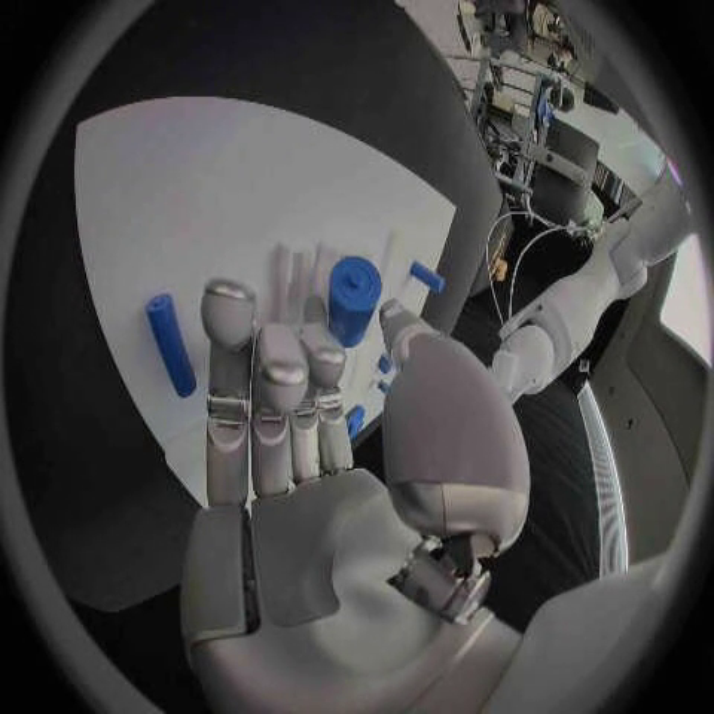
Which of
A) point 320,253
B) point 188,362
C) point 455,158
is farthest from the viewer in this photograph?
point 455,158

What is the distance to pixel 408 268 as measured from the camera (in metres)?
0.235

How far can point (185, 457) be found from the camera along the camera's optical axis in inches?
5.16

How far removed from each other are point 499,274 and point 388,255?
2.139 meters

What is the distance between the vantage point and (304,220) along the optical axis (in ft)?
0.391

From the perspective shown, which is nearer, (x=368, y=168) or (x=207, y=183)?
(x=207, y=183)

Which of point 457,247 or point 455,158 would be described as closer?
point 455,158

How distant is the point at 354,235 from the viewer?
0.154m

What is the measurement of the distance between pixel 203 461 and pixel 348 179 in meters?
0.234

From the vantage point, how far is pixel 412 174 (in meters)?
0.161

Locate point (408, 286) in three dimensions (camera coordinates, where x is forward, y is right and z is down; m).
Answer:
(0.257, 0.078, -0.075)

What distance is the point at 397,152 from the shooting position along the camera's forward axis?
0.137 m

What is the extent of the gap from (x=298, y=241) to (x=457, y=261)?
1.226ft

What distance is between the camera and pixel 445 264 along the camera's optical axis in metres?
0.329

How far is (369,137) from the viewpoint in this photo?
0.374 feet

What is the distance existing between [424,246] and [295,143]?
0.202 m

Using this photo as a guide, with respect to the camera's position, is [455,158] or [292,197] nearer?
[292,197]

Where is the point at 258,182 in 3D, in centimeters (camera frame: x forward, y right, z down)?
(8.7, -5.1, -7.7)

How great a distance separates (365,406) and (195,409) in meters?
0.287

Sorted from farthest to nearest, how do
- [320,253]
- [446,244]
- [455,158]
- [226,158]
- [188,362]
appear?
[446,244]
[455,158]
[320,253]
[188,362]
[226,158]

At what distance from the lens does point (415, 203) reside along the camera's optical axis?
0.184 m

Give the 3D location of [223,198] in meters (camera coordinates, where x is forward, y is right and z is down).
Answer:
(0.080, -0.067, -0.066)
